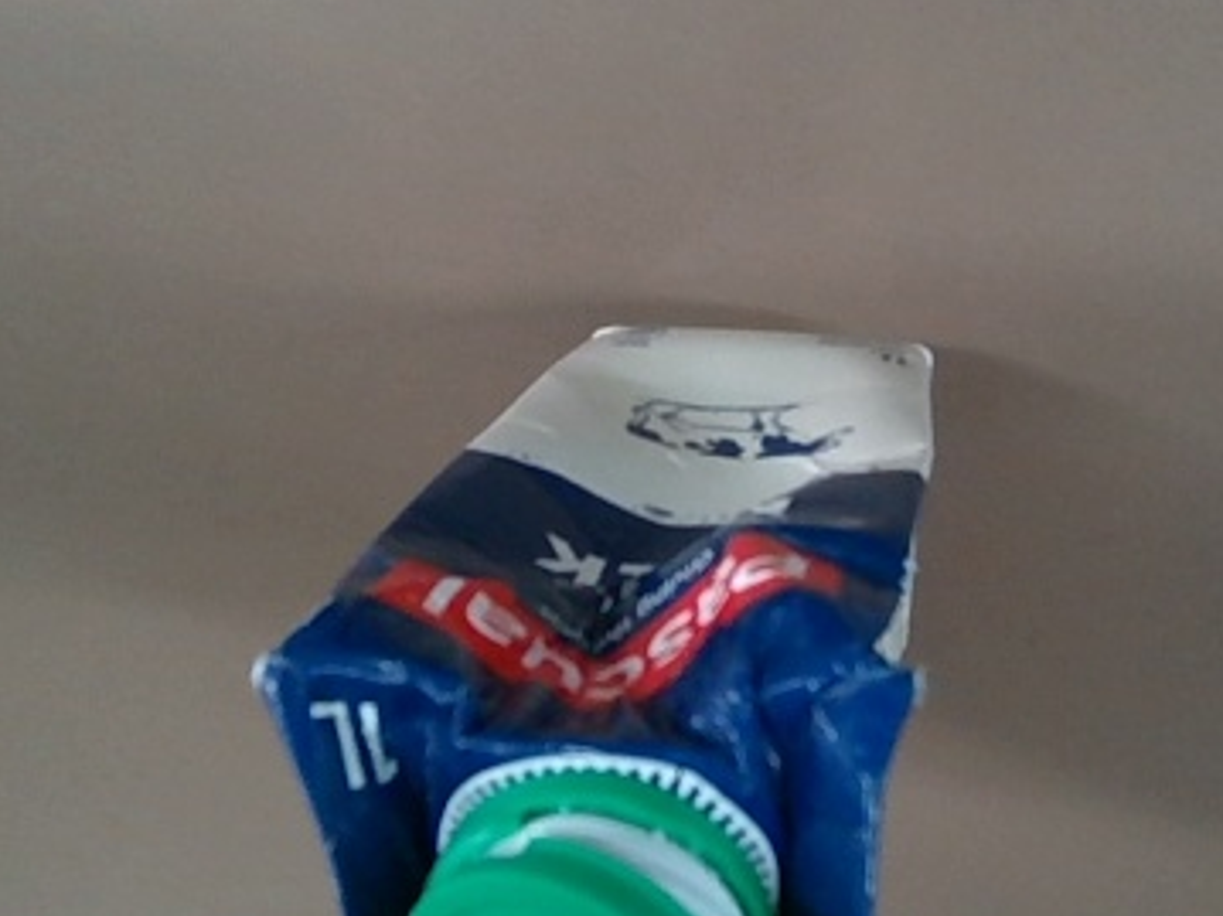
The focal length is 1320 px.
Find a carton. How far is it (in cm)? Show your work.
Location: (642, 727)
Edge pixels: (294, 760), (882, 803)
Span in the image = √((882 − 294)² + (803 − 760)²) = 590 px
Physical span ≈ 5.5 cm
Distance from the camera = focal length × physical span / span in the image = 1320 × 5.5 / 590 = 12.3 cm
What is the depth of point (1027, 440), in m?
0.33
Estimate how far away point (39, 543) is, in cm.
37.2
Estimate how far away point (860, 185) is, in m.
0.32
